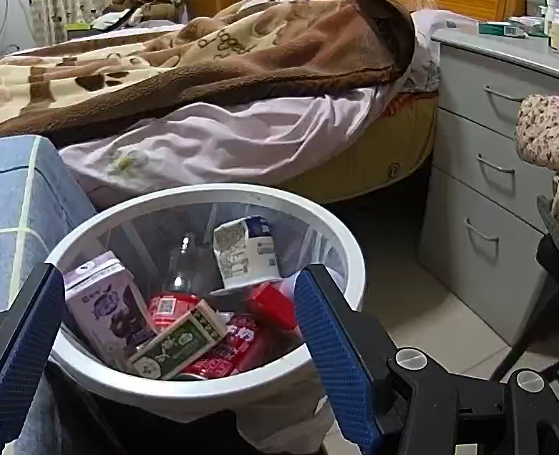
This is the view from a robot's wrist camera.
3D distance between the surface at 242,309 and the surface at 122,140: 0.483 metres
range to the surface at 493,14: 1.025 metres
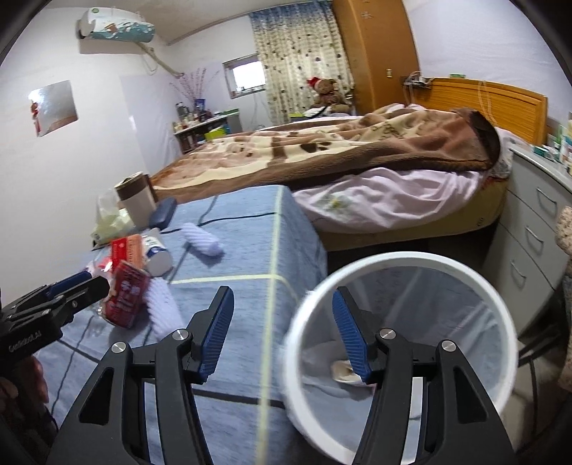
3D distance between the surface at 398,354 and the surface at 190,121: 2.889 metres
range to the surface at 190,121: 2.275 metres
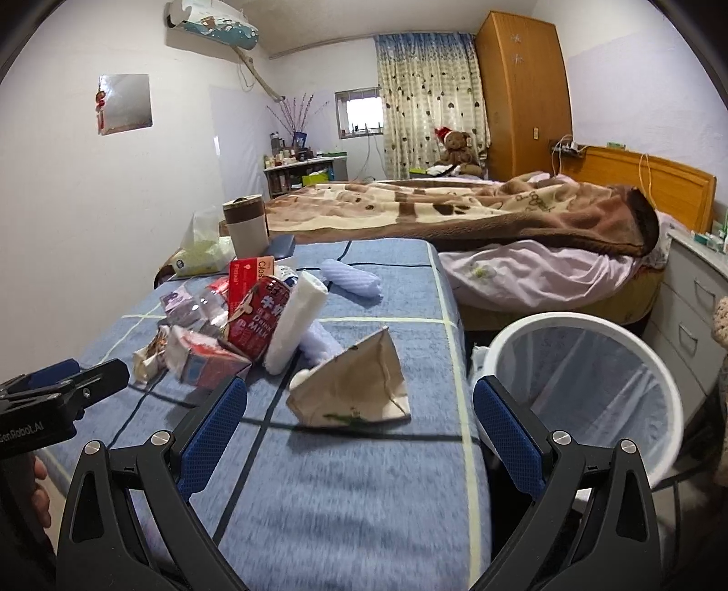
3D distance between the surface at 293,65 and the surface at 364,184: 2.028 metres
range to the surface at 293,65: 2.150 metres
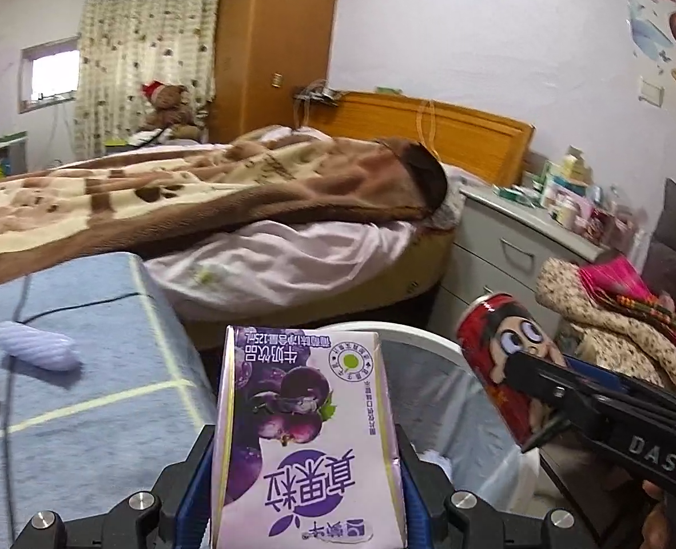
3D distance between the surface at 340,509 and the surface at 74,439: 0.222 metres
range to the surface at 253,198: 0.697 metres
